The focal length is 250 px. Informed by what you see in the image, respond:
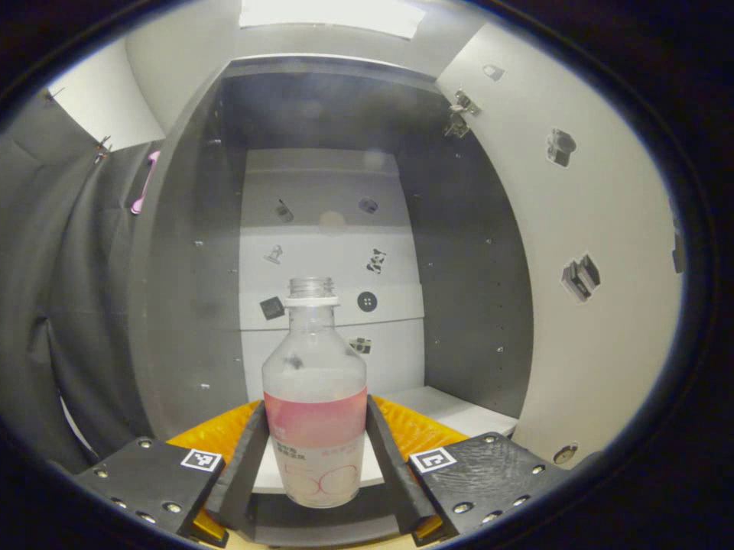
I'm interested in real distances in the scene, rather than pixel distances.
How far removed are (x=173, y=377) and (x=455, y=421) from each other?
354 mm

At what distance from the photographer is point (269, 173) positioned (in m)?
0.480

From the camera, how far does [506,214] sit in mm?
271

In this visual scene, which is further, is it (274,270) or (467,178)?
(274,270)

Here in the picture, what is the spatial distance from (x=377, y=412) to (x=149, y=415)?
0.498 feet

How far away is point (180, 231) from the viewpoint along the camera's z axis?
16.3 cm

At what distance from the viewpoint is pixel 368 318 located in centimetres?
46.5

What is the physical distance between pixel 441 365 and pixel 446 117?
0.505m

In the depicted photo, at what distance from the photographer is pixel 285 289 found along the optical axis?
1.424 feet

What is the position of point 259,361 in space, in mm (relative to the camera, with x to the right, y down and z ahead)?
(-191, 183, 390)

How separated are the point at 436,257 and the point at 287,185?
0.359 metres

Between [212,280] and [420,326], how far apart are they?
1.319ft

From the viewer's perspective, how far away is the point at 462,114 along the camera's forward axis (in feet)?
0.927

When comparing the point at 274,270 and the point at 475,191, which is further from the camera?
the point at 274,270

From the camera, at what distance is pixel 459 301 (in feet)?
1.284

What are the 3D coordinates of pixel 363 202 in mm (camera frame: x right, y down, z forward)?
(-3, -184, 528)

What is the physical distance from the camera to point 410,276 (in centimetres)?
51.4

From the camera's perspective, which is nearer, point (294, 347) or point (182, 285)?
point (294, 347)

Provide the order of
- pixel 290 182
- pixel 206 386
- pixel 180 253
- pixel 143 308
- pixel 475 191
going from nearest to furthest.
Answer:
pixel 143 308
pixel 180 253
pixel 206 386
pixel 475 191
pixel 290 182

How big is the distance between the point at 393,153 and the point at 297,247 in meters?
0.392

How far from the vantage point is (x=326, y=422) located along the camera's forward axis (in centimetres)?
9.9

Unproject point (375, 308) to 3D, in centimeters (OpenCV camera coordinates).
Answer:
(1.8, 7.4, 47.5)

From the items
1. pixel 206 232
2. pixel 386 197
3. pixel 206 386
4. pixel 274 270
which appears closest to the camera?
pixel 206 386
